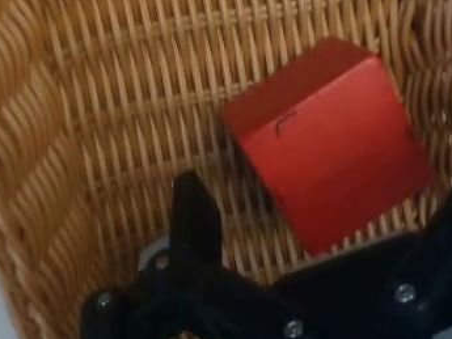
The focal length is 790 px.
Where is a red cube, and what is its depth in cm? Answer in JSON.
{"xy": [333, 144], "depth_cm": 24.7}
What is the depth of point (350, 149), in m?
0.249
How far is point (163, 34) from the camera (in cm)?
28.1
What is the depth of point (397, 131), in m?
0.248
